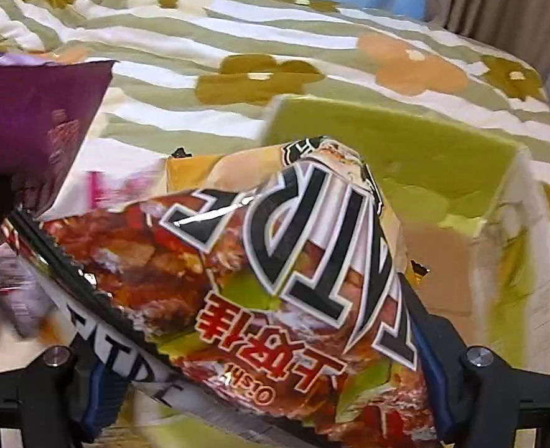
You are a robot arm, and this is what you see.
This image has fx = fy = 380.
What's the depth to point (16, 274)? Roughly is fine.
The depth is 27 centimetres.
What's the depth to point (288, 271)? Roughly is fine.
The depth is 8 centimetres.
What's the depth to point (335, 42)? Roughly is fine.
The depth is 91 centimetres.
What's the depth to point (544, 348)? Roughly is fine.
The depth is 22 centimetres.
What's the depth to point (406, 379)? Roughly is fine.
The depth is 8 centimetres.
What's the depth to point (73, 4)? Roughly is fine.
The depth is 97 centimetres.
